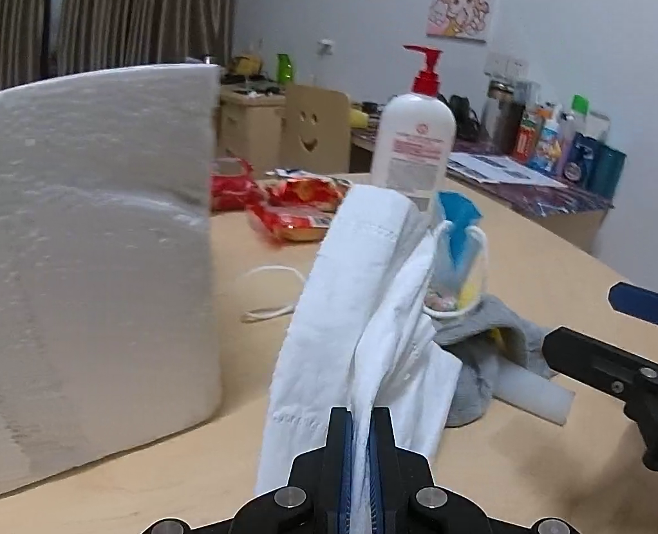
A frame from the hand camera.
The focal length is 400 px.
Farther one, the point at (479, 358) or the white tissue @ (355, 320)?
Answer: It would be the point at (479, 358).
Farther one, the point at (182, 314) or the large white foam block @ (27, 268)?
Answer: It would be the point at (182, 314).
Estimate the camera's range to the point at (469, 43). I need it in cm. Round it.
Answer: Estimated at 119 centimeters.
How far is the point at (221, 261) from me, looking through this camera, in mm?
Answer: 318 millimeters or so.
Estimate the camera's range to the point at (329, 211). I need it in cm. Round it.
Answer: It's roughly 43 centimeters from the lens.
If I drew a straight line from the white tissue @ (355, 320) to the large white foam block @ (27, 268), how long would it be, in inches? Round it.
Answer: roughly 4 inches
